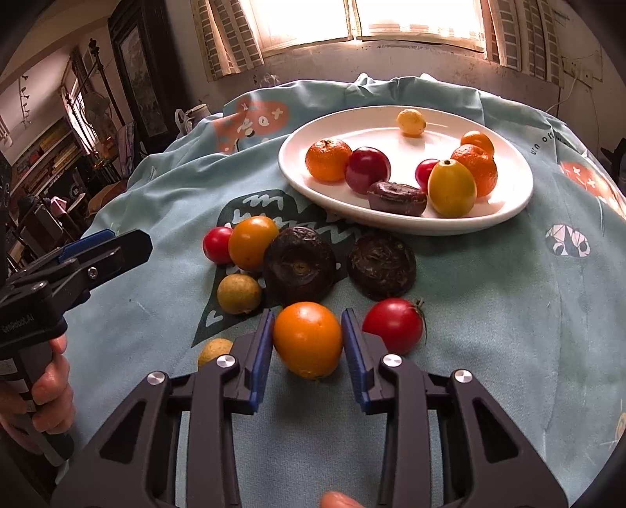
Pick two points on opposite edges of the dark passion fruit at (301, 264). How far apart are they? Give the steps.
Real size ≈ 4.4 cm
Endpoints: (262, 269), (336, 261)
Size in pixels = √((336 − 262)² + (269 − 261)²) = 74 px
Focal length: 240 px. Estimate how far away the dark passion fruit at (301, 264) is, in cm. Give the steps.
Distance from the camera = focal length × real size / size in pixels = 240 × 4.4 / 74 = 14.3 cm
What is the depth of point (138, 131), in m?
1.33
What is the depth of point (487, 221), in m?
0.12
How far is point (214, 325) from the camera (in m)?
0.15
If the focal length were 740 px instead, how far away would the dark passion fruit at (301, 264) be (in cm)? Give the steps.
Distance from the camera = focal length × real size / size in pixels = 740 × 4.4 / 74 = 44.0 cm
